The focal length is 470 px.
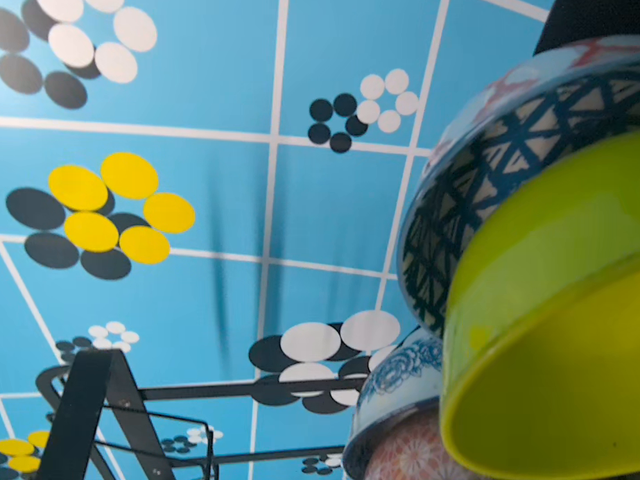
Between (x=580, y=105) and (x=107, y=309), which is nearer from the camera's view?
(x=580, y=105)

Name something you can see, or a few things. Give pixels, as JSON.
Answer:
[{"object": "lattice-patterned bowl", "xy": [564, 148]}]

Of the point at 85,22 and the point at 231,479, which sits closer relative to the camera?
the point at 85,22

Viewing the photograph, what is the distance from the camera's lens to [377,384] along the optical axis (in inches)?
8.01

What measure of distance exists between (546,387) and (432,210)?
7.1cm

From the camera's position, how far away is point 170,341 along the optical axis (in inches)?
16.16

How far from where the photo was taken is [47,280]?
0.357 metres

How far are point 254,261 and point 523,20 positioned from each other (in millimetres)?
231

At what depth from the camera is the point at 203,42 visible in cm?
25.9

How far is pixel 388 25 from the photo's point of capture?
0.846 feet

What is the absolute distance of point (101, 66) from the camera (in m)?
0.265

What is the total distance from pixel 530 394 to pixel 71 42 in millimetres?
265

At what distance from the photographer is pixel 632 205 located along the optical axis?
80mm

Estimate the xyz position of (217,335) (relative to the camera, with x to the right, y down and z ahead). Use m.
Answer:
(-0.087, 0.079, 0.412)

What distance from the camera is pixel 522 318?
0.083 meters

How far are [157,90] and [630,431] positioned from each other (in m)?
0.270

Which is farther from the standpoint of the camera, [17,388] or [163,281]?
[17,388]

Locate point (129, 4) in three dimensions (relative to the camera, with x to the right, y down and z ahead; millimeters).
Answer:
(-93, -109, 246)
